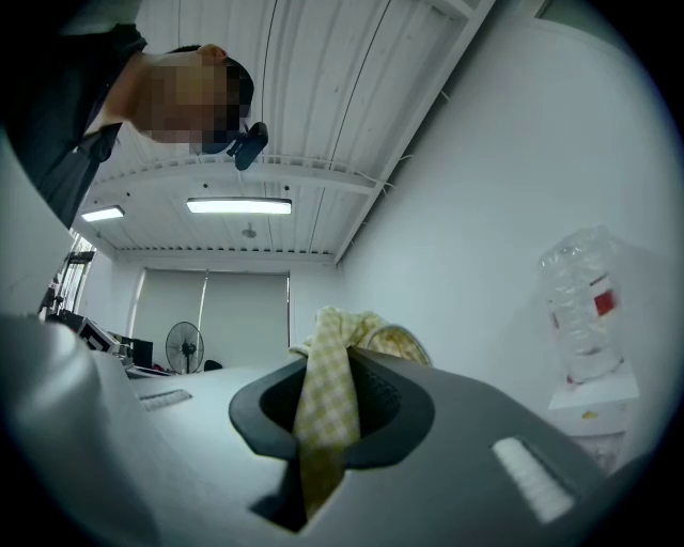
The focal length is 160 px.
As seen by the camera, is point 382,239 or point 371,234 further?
point 371,234

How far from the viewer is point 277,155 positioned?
131.4 centimetres

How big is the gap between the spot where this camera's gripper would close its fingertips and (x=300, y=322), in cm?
280.1

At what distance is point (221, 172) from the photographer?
1.184m

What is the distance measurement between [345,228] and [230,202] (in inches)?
63.78

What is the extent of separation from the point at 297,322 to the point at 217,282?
5.791 feet

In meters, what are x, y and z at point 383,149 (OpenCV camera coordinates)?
(0.414, -1.196, 1.343)

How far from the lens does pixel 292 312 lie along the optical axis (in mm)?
2724

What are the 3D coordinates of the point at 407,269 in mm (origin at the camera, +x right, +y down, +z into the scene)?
(601, -7, 1394)

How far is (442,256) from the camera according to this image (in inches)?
40.46

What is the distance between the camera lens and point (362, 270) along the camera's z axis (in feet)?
7.535

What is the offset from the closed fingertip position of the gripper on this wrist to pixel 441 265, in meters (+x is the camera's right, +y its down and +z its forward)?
(0.721, -0.089, 0.929)

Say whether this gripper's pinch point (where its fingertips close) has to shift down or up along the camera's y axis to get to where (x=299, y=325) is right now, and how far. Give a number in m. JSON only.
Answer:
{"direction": "down", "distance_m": 0.895}

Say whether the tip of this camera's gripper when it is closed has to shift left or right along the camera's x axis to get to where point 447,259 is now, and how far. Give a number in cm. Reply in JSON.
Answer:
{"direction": "right", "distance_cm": 73.8}

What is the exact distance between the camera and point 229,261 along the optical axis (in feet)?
8.906

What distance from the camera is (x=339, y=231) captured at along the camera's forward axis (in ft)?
8.499

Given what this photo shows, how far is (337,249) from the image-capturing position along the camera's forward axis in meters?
2.988

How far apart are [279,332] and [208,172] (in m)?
2.554

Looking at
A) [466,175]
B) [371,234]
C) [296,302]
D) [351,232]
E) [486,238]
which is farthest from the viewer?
[296,302]

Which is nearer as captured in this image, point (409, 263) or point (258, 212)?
point (409, 263)

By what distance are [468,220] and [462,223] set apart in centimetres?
5.0

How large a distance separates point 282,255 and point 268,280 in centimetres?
55.4

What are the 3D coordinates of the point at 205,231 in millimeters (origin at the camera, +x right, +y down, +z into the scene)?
(-2172, -631, 2111)

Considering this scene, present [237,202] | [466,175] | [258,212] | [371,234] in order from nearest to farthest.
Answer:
[466,175] < [237,202] < [258,212] < [371,234]

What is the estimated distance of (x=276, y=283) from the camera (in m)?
3.000

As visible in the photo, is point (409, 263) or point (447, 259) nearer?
point (447, 259)

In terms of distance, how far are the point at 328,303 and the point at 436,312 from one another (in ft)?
6.924
